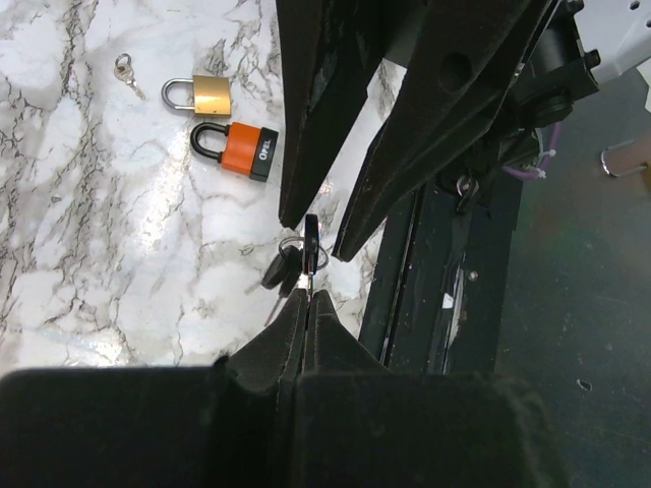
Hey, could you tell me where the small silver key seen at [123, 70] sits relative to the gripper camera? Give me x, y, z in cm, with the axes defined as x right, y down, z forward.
(-17.6, -15.3, 33.8)
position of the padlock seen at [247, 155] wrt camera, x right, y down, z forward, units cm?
(-6.9, -8.1, 34.3)
